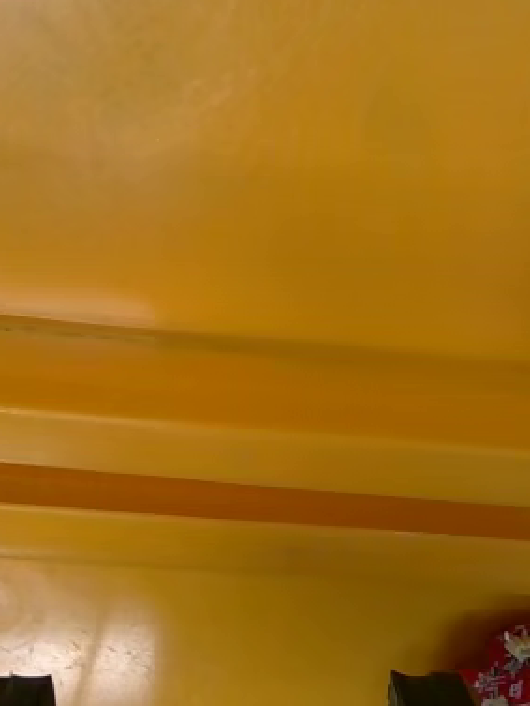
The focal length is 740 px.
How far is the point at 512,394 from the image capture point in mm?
219

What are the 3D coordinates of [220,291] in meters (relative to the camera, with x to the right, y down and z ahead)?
(-0.014, -0.019, 0.231)

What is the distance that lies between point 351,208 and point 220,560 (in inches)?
4.38

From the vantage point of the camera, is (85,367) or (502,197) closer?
(85,367)

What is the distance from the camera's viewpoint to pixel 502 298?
23.7cm

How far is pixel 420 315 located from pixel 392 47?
81 millimetres

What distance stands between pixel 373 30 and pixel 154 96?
0.216ft

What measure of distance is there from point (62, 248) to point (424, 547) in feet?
0.44

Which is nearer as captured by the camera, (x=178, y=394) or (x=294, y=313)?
(x=178, y=394)

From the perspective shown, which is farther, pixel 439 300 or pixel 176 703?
pixel 176 703

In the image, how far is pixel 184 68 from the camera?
21.2 centimetres

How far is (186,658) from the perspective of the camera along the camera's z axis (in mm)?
266

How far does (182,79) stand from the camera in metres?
0.21

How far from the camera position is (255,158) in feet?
0.72

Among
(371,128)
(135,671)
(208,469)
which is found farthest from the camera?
(135,671)

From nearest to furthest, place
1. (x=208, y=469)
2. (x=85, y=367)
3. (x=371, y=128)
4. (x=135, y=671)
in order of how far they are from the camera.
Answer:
1. (x=208, y=469)
2. (x=85, y=367)
3. (x=371, y=128)
4. (x=135, y=671)

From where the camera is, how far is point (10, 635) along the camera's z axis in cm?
25.9

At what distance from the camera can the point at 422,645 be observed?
0.27m

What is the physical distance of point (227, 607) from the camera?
10.28 inches

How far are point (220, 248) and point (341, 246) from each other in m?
0.04

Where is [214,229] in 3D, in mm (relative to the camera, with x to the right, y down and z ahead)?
(-16, -38, 225)

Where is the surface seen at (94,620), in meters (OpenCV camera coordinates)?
(-0.061, 0.096, 0.259)

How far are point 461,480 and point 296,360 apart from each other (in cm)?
6.6
